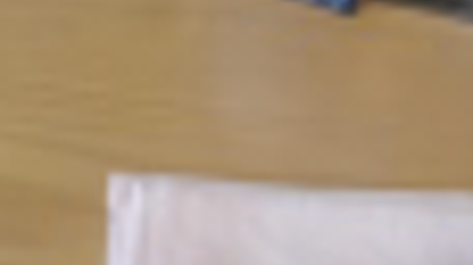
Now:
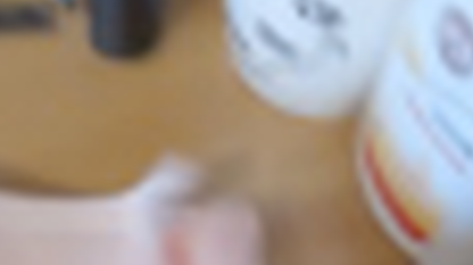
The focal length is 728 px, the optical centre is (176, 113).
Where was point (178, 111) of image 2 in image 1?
out of view
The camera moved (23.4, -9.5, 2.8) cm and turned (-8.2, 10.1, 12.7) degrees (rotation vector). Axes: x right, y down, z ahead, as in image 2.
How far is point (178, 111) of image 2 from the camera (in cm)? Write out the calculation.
In image 1: out of view, so can't triangulate
Depth ≈ 33.7 cm
